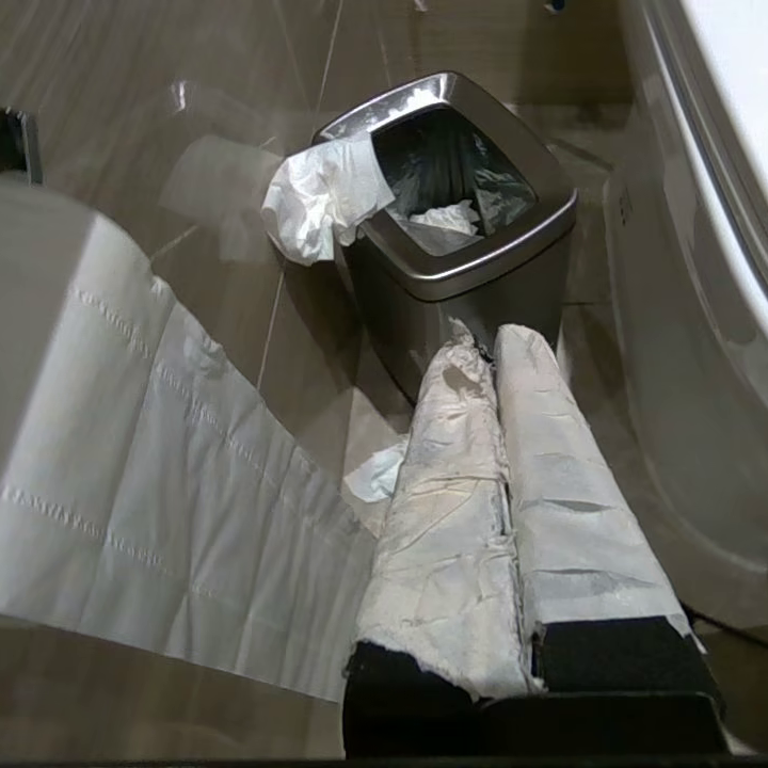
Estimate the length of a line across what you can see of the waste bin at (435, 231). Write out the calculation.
Real size ~ 22.1 cm
Endpoints: (343, 266), (570, 181)
Apparent size = sqrt((570 - 343)**2 + (266 - 181)**2) = 242 px
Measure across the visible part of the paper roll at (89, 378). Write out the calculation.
Real size ~ 10.3 cm
Endpoints: (39, 622), (120, 229)
Apparent size = sqrt((120 - 39)**2 + (622 - 229)**2) = 401 px
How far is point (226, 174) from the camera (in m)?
0.490
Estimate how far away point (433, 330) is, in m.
0.629
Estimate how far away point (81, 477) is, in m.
0.169
